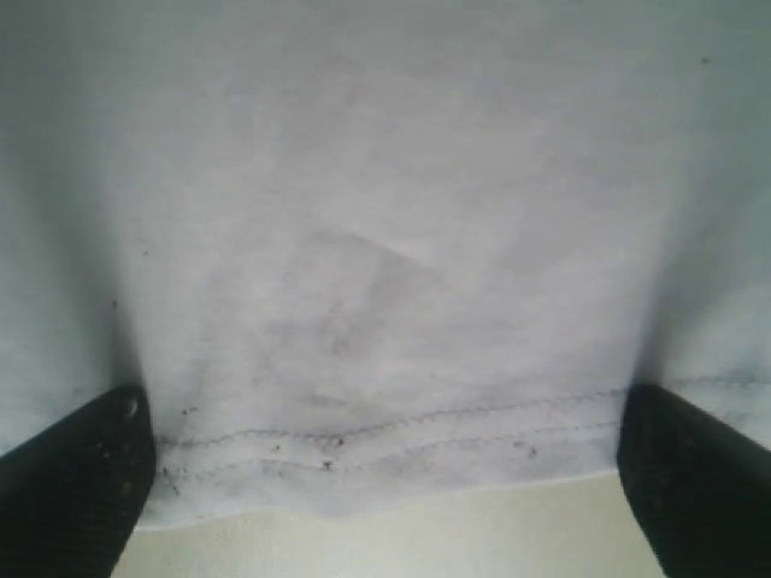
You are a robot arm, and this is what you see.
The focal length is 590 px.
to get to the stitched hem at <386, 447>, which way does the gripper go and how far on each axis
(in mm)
1 mm left, 4 mm down, 0 mm forward
